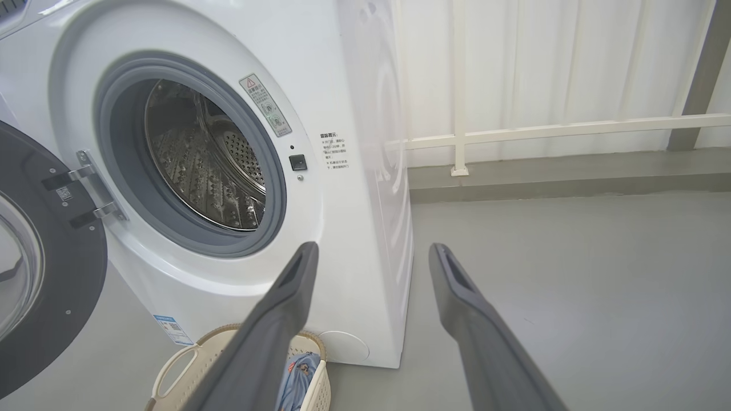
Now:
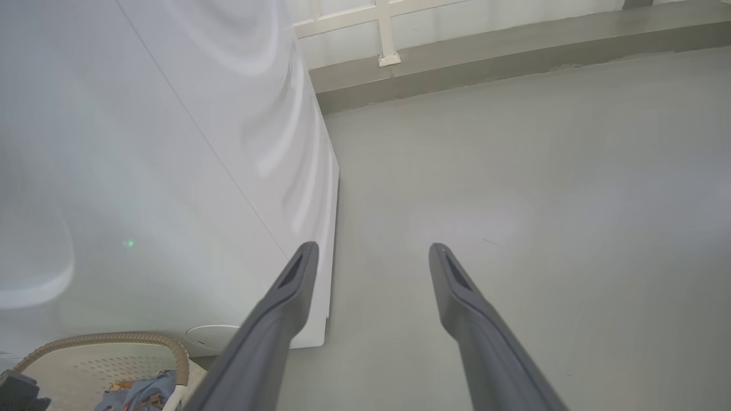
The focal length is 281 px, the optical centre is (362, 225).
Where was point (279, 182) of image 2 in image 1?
[396, 247]
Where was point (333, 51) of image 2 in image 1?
[417, 161]
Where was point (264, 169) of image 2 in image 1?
[393, 238]
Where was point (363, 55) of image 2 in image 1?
[438, 164]
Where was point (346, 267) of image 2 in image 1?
[415, 321]
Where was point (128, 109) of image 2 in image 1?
[370, 206]
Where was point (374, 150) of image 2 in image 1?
[442, 237]
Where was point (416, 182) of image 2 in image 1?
[475, 267]
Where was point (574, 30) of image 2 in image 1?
[619, 164]
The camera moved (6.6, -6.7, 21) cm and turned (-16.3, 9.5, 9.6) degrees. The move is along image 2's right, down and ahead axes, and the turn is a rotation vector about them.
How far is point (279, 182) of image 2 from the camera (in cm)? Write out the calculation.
Match in image 1: (396, 247)
Lens distortion: small
With the camera's turn undone = (396, 247) rotated by (16.3, -9.5, -9.6) degrees = (346, 164)
Parallax in x = 346 - 279 = 67 px
Pixels from centre = 346 - 362 = -16 px
Depth = (focal length · move right - pixels from centre · move ahead) / parallax = (281 · 6.6 - (-16) · 21) / 67 = (1854.6 - (-336)) / 67 = 2190.6 / 67 = 32.7 cm
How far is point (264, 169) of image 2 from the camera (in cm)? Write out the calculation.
Match in image 1: (393, 238)
Lens distortion: small
With the camera's turn undone = (393, 238) rotated by (16.3, -9.5, -9.6) degrees = (341, 155)
Parallax in x = 341 - 264 = 77 px
Pixels from centre = 341 - 362 = -21 px
Depth = (focal length · move right - pixels from centre · move ahead) / parallax = (281 · 6.6 - (-21) · 21) / 77 = (1854.6 - (-441)) / 77 = 2295.6 / 77 = 29.8 cm
